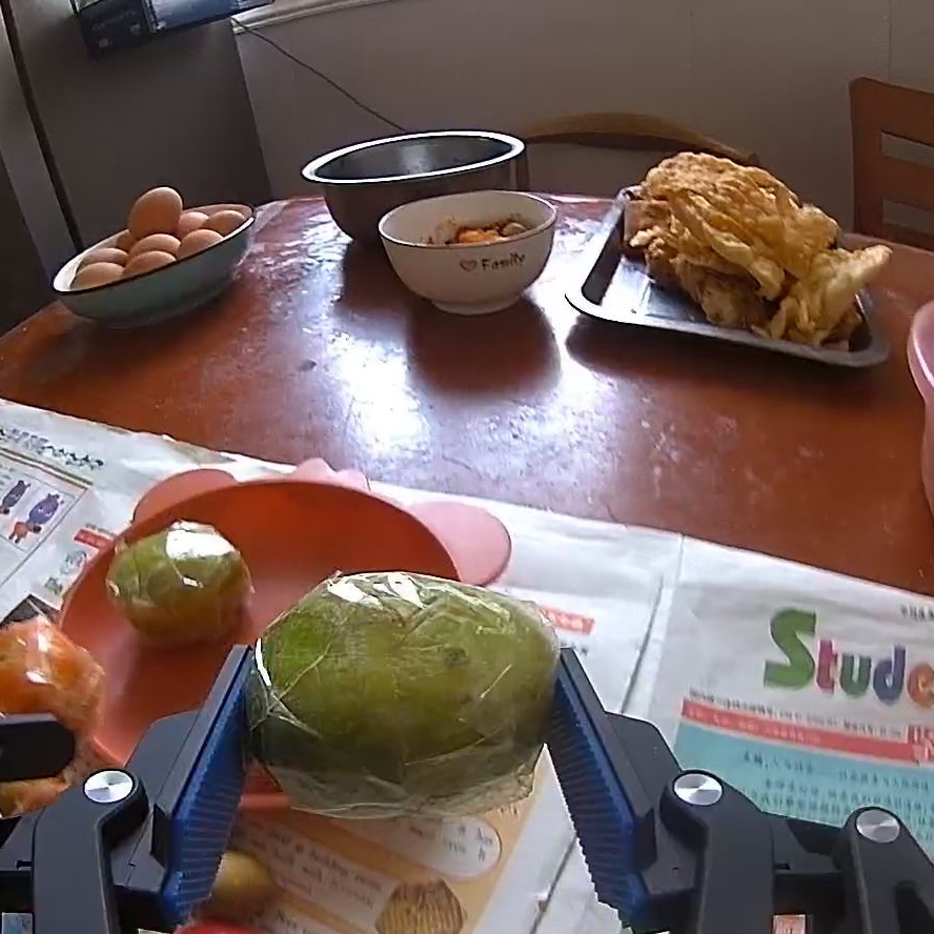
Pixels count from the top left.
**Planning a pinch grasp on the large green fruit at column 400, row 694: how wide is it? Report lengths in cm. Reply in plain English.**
A grasp on the large green fruit at column 400, row 694 requires a jaw opening of about 4.9 cm.

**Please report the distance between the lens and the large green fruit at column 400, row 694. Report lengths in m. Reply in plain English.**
From the lens, the large green fruit at column 400, row 694 is about 0.093 m away.

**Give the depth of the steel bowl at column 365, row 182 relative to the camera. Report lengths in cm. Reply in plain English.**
From the lens, the steel bowl at column 365, row 182 is about 43.8 cm away.

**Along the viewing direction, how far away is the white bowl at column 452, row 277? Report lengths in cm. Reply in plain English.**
The z-distance from the camera to the white bowl at column 452, row 277 is 36.7 cm.

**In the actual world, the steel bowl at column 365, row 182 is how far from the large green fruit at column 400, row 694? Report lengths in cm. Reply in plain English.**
The segment joining the steel bowl at column 365, row 182 and the large green fruit at column 400, row 694 has a length of 43.7 cm.

